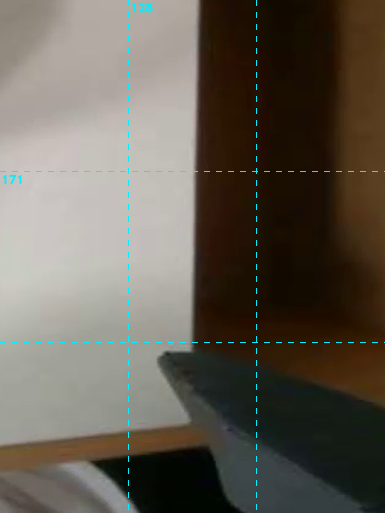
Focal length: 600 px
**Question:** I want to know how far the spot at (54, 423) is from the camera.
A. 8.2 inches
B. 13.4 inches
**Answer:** B

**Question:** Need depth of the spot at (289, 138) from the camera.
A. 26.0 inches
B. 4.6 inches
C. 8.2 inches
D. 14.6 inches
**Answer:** A

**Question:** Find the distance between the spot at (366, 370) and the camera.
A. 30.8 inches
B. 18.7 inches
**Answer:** B

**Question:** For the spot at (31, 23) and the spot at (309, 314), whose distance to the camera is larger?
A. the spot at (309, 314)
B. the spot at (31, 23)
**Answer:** A

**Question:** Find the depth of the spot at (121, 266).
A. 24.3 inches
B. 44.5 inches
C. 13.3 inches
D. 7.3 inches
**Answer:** C

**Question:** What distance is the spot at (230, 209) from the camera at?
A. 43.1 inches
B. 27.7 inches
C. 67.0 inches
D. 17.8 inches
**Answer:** B

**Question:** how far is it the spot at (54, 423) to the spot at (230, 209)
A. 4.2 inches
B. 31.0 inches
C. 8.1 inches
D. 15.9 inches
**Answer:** D

